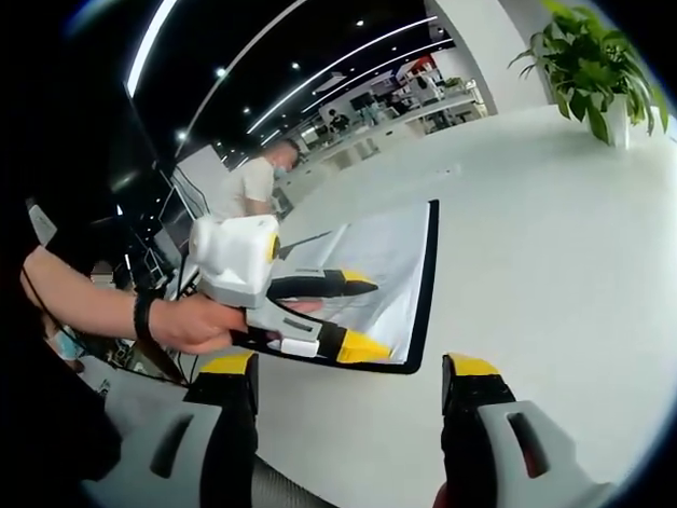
Question: Could you check if the folder at pixel 423,309 is closer to the camera than 2 ft? Return a boolean.
Answer: true

Question: I want to know how far pixel 480,296 is from the camera. [feet]
Answer: about 0.6 ft

Question: Estimate depth: pixel 411,114. [feet]
Answer: about 7.4 ft

